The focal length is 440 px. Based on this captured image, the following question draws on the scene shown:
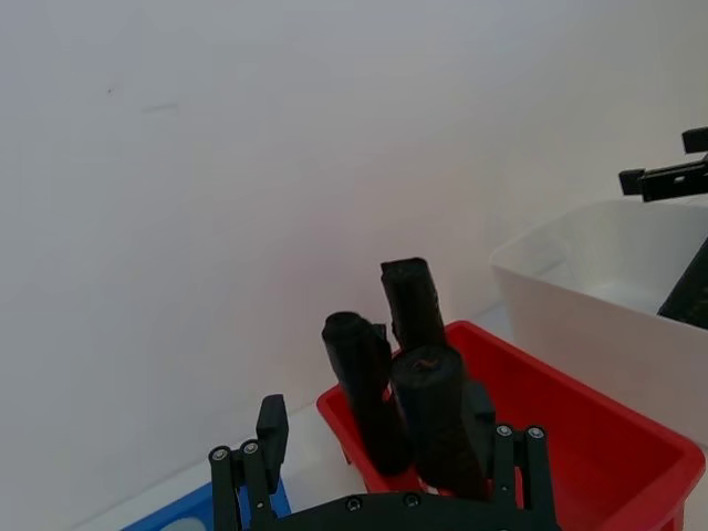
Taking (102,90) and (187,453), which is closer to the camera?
(102,90)

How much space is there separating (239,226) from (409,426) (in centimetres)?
26.5

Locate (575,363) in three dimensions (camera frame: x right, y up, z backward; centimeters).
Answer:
(20.7, -9.8, -40.9)

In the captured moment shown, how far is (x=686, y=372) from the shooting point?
1.030 ft

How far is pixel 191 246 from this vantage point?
42.2cm

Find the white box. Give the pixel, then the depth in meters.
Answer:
[586,321], 0.370 meters

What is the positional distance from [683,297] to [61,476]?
62.6cm

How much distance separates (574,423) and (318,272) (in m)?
0.281

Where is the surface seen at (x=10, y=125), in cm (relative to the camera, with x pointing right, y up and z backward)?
(-27.7, 10.7, -34.6)

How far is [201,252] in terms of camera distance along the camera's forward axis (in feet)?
1.404

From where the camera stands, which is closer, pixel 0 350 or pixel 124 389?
pixel 0 350

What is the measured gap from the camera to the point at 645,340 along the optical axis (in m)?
0.328

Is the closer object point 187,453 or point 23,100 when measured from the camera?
point 23,100

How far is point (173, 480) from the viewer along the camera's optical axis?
466mm

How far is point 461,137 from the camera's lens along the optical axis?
0.514 m

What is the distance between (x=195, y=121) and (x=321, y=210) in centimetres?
15.0

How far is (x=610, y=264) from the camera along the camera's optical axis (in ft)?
1.793

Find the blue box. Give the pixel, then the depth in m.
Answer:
(183,514), 0.330 m

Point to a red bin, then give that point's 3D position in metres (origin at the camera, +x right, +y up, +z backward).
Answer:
(575, 444), at (0.179, -0.151, -0.352)

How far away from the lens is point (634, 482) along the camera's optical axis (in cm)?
30.8
